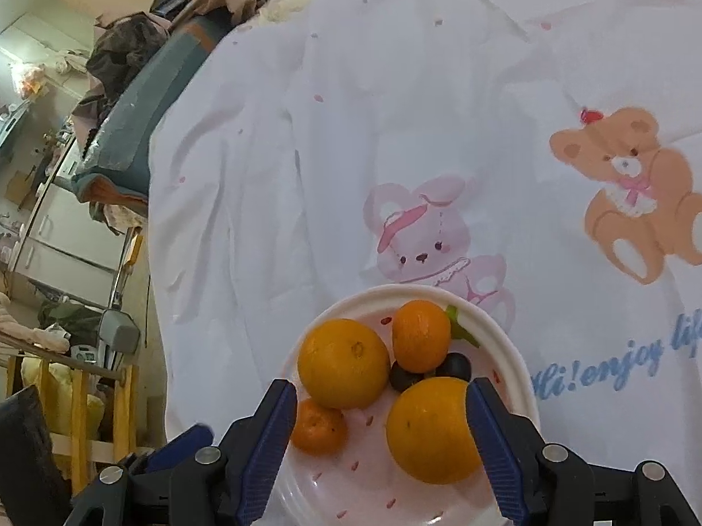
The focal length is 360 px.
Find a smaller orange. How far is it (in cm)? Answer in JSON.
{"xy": [422, 330], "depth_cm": 20.6}
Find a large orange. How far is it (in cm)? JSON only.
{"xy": [342, 363], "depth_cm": 21.7}
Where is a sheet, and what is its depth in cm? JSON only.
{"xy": [613, 117], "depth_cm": 19.7}
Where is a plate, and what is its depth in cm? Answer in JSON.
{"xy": [380, 521], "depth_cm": 20.9}
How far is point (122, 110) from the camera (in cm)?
36.9
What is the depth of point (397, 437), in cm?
18.3
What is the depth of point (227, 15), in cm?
56.5
